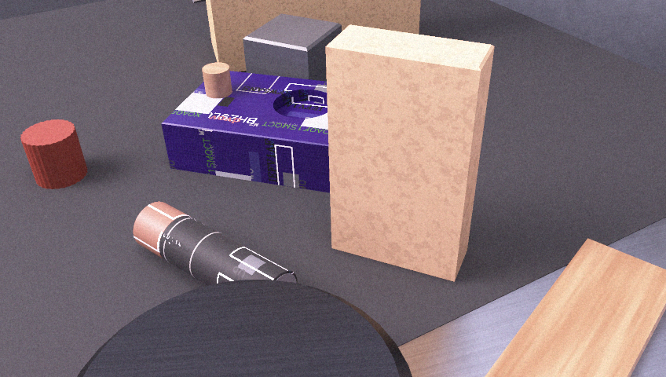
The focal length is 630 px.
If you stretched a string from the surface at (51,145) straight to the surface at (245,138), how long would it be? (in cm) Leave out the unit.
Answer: 8.1
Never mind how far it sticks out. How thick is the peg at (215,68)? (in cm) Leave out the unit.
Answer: 1.2
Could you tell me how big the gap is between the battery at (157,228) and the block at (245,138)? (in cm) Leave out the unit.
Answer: 4.0
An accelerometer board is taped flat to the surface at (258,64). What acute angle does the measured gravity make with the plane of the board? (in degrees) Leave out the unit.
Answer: 0
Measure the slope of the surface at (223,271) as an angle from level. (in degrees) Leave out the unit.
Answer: 48
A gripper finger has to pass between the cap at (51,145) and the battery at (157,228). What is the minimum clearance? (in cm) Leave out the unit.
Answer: 6.1
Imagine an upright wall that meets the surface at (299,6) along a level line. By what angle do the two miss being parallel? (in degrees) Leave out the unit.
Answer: 0
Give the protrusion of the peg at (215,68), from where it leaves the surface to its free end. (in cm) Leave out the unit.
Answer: 1.2
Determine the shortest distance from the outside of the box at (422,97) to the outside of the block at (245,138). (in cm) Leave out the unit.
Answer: 2.1
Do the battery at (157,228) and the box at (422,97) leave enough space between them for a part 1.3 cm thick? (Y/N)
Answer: Y
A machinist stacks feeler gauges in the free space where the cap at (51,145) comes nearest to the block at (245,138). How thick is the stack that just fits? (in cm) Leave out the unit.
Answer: 3.8
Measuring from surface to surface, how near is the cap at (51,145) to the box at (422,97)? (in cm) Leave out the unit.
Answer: 12.2
